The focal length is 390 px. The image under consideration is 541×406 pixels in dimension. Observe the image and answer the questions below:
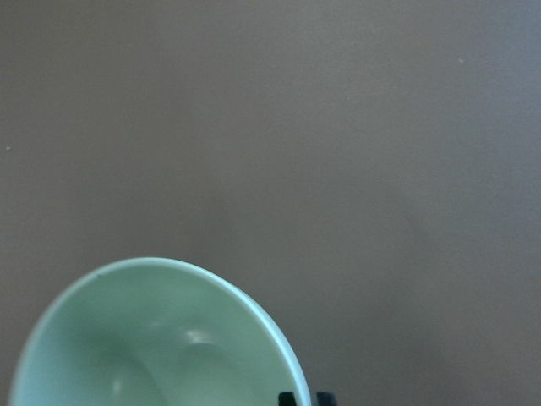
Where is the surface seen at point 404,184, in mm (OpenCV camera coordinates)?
(75, -10, 222)

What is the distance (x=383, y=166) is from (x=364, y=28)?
0.317 feet

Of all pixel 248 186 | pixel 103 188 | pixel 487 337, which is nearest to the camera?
pixel 487 337

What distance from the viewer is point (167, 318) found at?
201mm

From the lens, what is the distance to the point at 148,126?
267 millimetres

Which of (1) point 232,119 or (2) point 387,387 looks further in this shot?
(1) point 232,119

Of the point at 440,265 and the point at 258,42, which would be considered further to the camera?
the point at 258,42

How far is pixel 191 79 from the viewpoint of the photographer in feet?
0.89

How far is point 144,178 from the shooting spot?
0.842 ft

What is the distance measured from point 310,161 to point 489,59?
122 mm

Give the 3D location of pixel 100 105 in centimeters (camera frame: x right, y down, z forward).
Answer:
(-12.3, -6.9, 28.0)

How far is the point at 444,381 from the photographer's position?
19.2 cm

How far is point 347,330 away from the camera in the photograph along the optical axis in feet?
0.68

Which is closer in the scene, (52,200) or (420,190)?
(420,190)

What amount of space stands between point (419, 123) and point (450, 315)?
0.11 metres

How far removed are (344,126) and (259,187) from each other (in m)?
0.06

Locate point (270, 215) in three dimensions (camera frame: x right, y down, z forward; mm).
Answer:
(0, 8, 233)

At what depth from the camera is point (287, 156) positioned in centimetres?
24.1

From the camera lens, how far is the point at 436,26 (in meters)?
0.24

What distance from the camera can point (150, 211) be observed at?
0.25 metres

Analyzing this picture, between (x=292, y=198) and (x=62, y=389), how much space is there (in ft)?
0.49

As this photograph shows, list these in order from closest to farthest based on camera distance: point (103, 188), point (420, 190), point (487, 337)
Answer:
point (487, 337)
point (420, 190)
point (103, 188)

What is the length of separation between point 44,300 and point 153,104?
146mm
